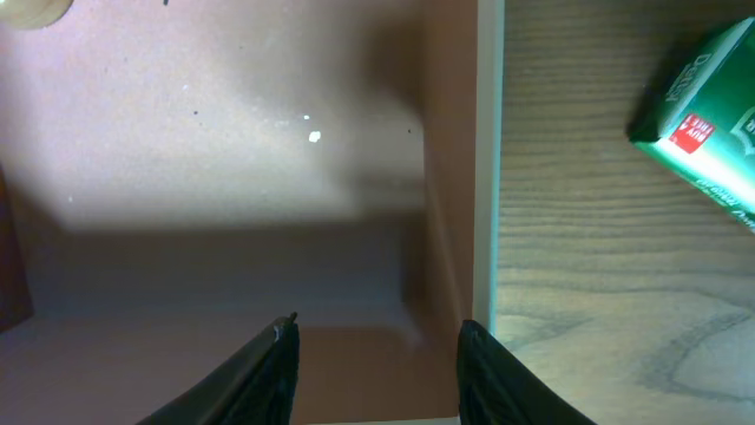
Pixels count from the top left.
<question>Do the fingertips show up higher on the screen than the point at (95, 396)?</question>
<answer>Yes.</answer>
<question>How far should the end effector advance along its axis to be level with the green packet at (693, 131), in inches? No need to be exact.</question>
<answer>Close to 3 inches.</answer>
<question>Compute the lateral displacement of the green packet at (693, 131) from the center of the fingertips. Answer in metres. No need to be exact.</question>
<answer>My estimate is 0.12 metres to the right.</answer>
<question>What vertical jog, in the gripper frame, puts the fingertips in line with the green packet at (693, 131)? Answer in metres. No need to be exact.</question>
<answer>Shift 0.04 metres up.</answer>
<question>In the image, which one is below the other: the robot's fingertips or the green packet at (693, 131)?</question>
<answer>In the image, the robot's fingertips are below the green packet at (693, 131).</answer>
